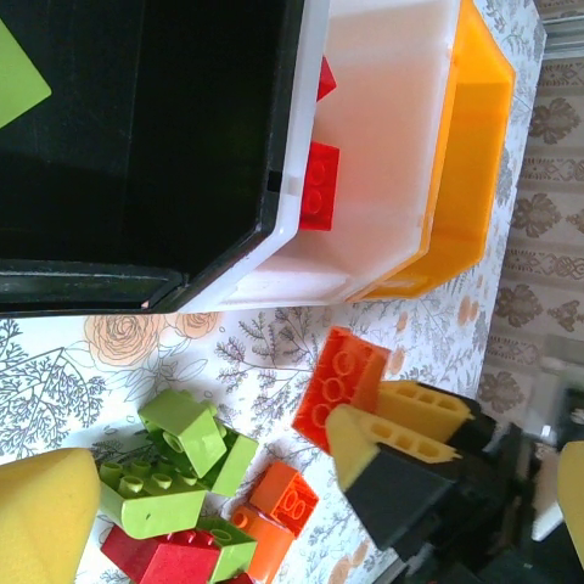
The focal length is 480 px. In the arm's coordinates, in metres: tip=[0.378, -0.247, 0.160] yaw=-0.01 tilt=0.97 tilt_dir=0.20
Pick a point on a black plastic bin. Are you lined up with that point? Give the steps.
Black plastic bin: pixel (132, 187)
Going straight down, the gripper lands at: (9, 328)
Gap right in the image: about 0.052 m
Gap up in the image: about 0.048 m
Image right, in the arm's axes = (cos(yaw), sin(yaw)) = (cos(-0.01), sin(-0.01)) = (1.000, -0.010)
Image up, in the arm's axes = (-sin(yaw), cos(yaw)) = (0.010, 1.000)
Move = gap right * image right + gap up * image up = 0.052 * (1.000, -0.010) + 0.048 * (0.010, 1.000) = (0.052, 0.047) m
Goal = tip + move = (0.378, -0.247) + (0.052, 0.047) = (0.430, -0.200) m
Length of the move = sqrt(0.052^2 + 0.047^2) = 0.070 m
Lined up (within 0.02 m)? 0.070 >= 0.02, so no
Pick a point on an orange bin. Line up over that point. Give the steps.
Orange bin: pixel (479, 85)
Going straight down, the gripper lands at: (9, 328)
Gap right in the image: about 0.304 m
Gap up in the image: about 0.107 m
Image right, in the arm's axes = (cos(yaw), sin(yaw)) = (cos(-0.01), sin(-0.01)) = (1.000, -0.010)
Image up, in the arm's axes = (-sin(yaw), cos(yaw)) = (0.010, 1.000)
Move = gap right * image right + gap up * image up = 0.304 * (1.000, -0.010) + 0.107 * (0.010, 1.000) = (0.305, 0.104) m
Goal = tip + move = (0.378, -0.247) + (0.305, 0.104) = (0.683, -0.143) m
Length of the move = sqrt(0.305^2 + 0.104^2) = 0.322 m
Lined up already (within 0.02 m)? 0.322 >= 0.02, so no
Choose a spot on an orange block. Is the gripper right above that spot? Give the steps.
Orange block: pixel (282, 495)
Going straight down, the gripper lands at: (9, 328)
Gap right in the image: about 0.127 m
Gap up in the image: about -0.150 m
Image right, in the arm's axes = (cos(yaw), sin(yaw)) = (cos(-0.01), sin(-0.01)) = (1.000, -0.010)
Image up, in the arm's axes = (-sin(yaw), cos(yaw)) = (0.010, 1.000)
Move = gap right * image right + gap up * image up = 0.127 * (1.000, -0.010) + (-0.150) * (0.010, 1.000) = (0.126, -0.151) m
Goal = tip + move = (0.378, -0.247) + (0.126, -0.151) = (0.504, -0.398) m
Length of the move = sqrt(0.126^2 + (-0.151)^2) = 0.197 m
Lined up (within 0.02 m)? 0.197 >= 0.02, so no
